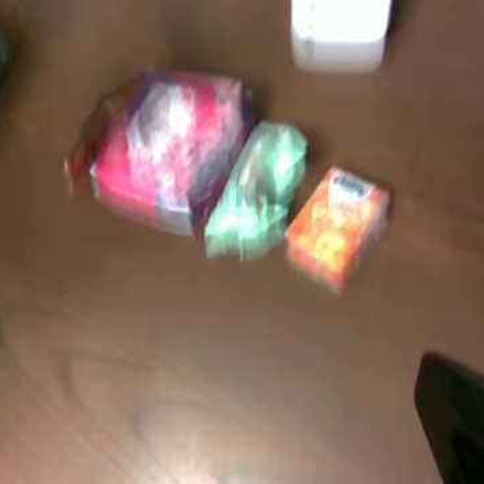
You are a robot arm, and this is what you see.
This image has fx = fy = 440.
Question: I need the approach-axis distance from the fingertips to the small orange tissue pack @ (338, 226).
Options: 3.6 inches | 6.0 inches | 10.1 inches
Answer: 10.1 inches

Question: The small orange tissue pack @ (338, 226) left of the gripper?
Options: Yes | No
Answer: No

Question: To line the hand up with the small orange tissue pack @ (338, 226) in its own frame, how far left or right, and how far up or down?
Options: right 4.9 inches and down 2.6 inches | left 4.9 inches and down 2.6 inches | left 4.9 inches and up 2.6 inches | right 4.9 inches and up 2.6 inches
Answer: right 4.9 inches and down 2.6 inches

